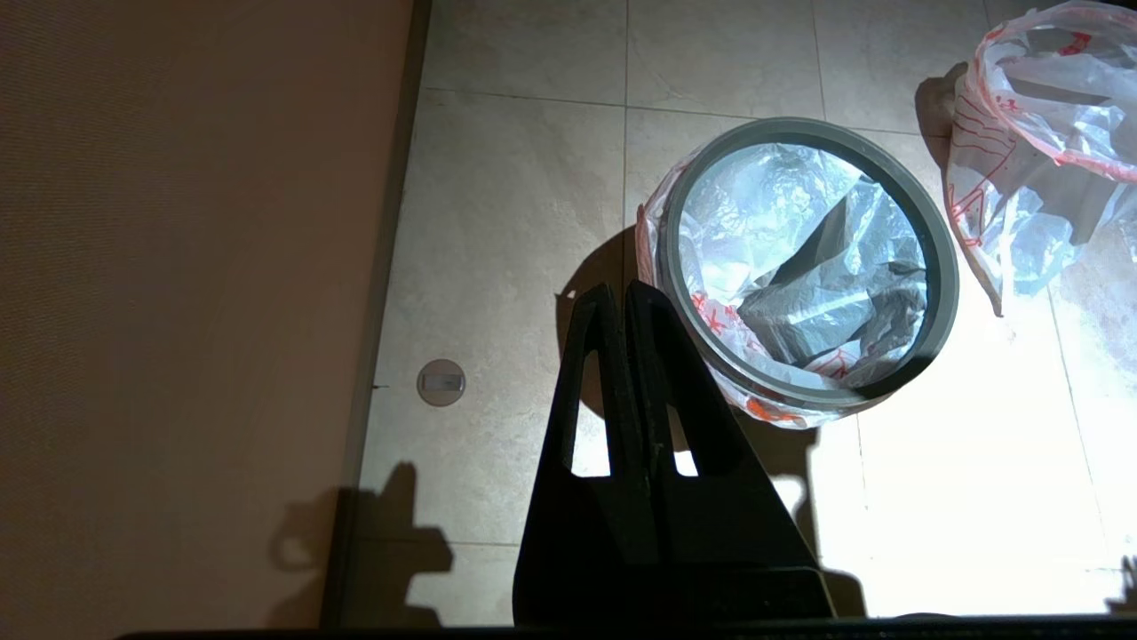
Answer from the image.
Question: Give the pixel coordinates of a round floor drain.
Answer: <441, 382>

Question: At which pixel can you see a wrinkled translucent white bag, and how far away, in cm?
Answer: <774, 205>, 54.0 centimetres

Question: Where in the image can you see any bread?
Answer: No bread visible

